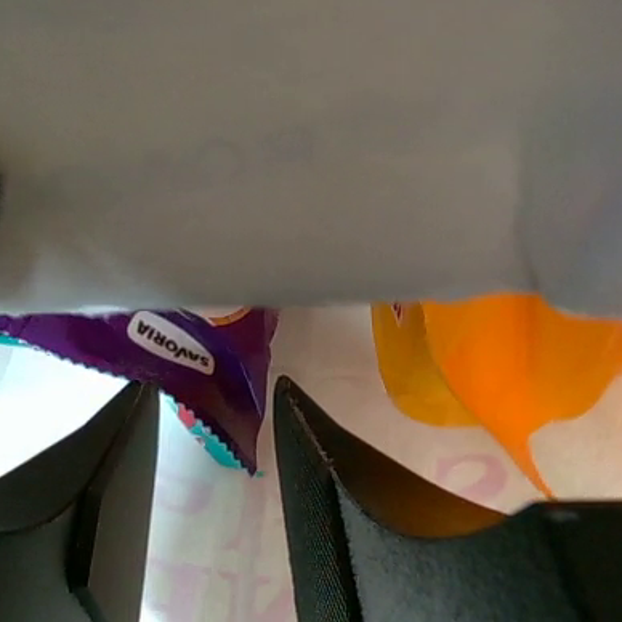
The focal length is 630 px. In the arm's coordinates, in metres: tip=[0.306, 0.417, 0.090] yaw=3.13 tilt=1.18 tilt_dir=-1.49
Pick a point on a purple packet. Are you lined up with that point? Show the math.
Purple packet: pixel (173, 348)
Where the gripper would land if lowered vertically: (212, 377)
Gap right in the picture ~ -0.004 m
Gap up in the picture ~ 0.004 m
Picture right, in the arm's axes = (cos(yaw), sin(yaw)) = (cos(3.13), sin(3.13)) = (-1.000, 0.012)
Picture up, in the arm's axes = (-sin(yaw), cos(yaw)) = (-0.012, -1.000)
Move = gap right * picture right + gap up * picture up = -0.004 * (-1.000, 0.012) + 0.004 * (-0.012, -1.000) = (0.004, -0.004) m
Target = tip + move = (0.306, 0.417) + (0.004, -0.004) = (0.310, 0.413) m
Distance to move = sqrt(0.004**2 + (-0.004)**2) = 0.006 m
Lined up (within 0.02 m)? 0.006 < 0.02, so yes
